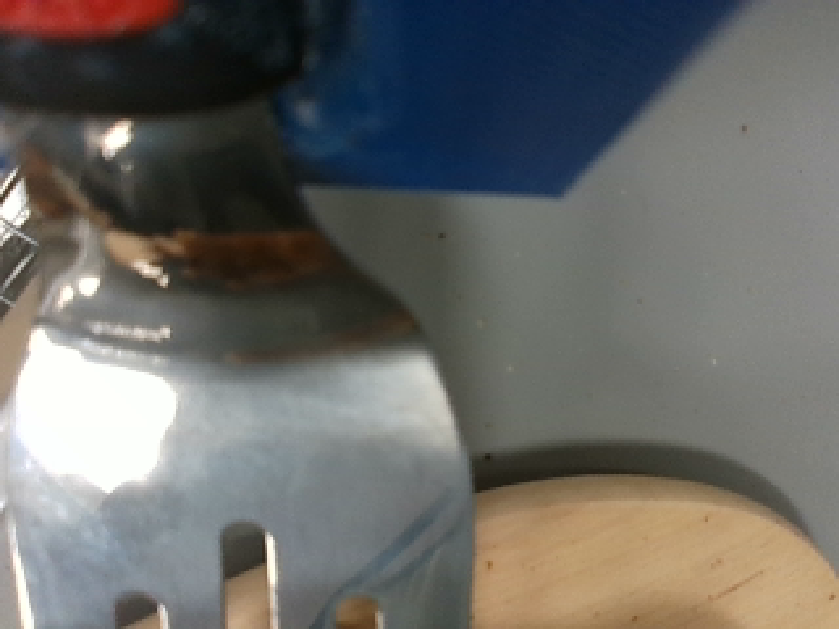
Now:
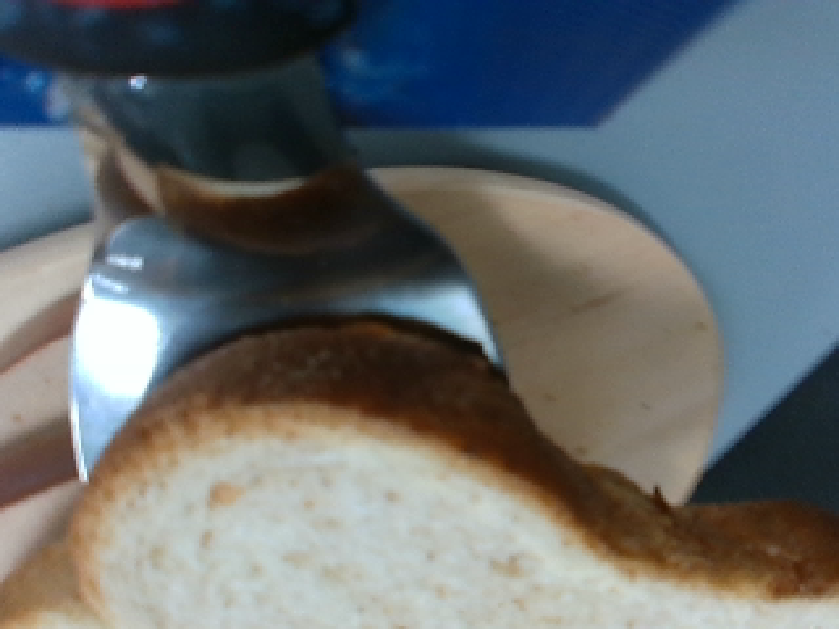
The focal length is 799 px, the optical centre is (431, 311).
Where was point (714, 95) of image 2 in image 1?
[823, 369]
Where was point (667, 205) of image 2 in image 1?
[785, 468]
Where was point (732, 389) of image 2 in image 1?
out of view
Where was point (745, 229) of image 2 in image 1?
out of view
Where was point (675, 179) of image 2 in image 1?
[790, 445]
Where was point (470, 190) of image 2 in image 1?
[606, 507]
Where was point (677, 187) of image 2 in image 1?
[794, 451]
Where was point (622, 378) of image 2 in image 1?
out of view
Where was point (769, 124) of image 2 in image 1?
out of view
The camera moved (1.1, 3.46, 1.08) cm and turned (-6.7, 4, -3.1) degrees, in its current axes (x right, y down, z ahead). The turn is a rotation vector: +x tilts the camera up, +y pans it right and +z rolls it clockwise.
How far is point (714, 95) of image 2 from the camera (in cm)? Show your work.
Same point in image 1: (823, 369)
Lens distortion: small
With the camera's turn undone = (823, 369) rotated by (6.7, -4, 3.1) degrees = (754, 294)
Disparity in y = 294 - 95 = 199 px
Pixels from centre = 294 - 311 = -17 px
Depth = (focal length * move down - pixels from centre * move ahead) / disparity = (799 * 3.46 - (-17) * 1.08) / 199 = (2764.54 - (-18.36)) / 199 = 2782.9 / 199 = 14.0 cm
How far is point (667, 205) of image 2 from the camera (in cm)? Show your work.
Same point in image 1: (785, 468)
Lens distortion: small
With the camera's turn undone = (785, 468) rotated by (6.7, -4, 3.1) degrees = (709, 386)
Disparity in y = 386 - 205 = 181 px
Pixels from centre = 386 - 311 = 75 px
Depth = (focal length * move down - pixels from centre * move ahead) / disparity = (799 * 3.46 - 75 * 1.08) / 181 = (2764.54 - 81) / 181 = 2683.54 / 181 = 14.8 cm
